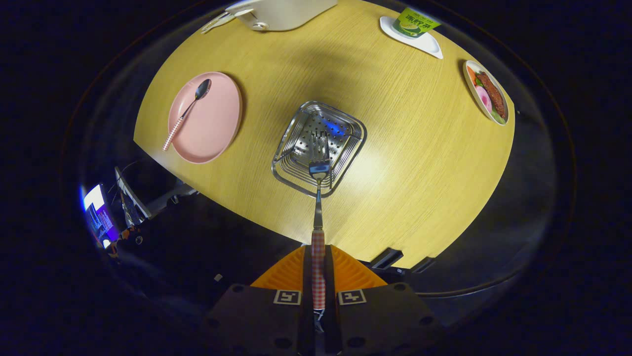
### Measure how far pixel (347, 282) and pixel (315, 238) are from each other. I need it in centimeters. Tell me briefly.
Measured point to point, pixel (347, 282) and pixel (315, 238) are 5.8 cm apart.

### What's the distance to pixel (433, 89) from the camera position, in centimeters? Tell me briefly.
The distance from the camera to pixel (433, 89) is 18.0 cm.

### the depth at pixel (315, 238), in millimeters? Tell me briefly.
The range from the camera to pixel (315, 238) is 134 mm.

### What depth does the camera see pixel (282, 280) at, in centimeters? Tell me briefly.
The camera is separated from pixel (282, 280) by 8.3 cm.

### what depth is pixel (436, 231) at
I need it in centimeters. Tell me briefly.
Measured from the camera, pixel (436, 231) is 29.4 cm away.

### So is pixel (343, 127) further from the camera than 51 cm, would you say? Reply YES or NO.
NO

